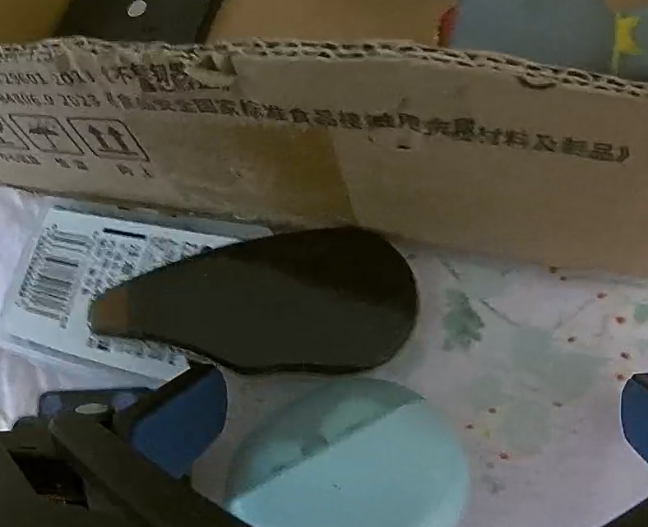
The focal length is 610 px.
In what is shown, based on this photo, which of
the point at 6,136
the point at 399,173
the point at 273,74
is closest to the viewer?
the point at 273,74

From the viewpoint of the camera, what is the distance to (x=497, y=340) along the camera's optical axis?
160mm

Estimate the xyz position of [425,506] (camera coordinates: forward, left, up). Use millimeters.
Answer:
(129, -21, -55)

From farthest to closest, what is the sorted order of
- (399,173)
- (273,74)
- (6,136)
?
(6,136) > (399,173) > (273,74)

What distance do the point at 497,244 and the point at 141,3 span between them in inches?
6.17

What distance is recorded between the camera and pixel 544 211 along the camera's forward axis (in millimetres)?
133

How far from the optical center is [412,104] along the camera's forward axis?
11.2 cm

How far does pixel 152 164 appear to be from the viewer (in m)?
0.162

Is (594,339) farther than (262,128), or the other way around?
(594,339)

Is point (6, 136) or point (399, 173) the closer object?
point (399, 173)

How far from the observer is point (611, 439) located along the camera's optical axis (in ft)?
0.468

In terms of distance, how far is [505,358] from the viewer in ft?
0.517

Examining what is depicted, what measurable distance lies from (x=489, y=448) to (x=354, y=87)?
3.79 inches

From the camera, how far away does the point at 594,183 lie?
0.387ft

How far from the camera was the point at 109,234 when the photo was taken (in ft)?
0.609

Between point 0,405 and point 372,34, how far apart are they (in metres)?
0.175

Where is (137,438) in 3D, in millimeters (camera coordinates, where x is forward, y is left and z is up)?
(99, 33, -30)

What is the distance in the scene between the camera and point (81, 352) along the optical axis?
171 mm

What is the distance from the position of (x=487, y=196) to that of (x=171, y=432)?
85 millimetres

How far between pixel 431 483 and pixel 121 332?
0.279 feet

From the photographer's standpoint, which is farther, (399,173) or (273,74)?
(399,173)

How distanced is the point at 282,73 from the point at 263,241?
0.057 m

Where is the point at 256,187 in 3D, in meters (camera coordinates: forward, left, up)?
(0.159, 0.018, 0.020)
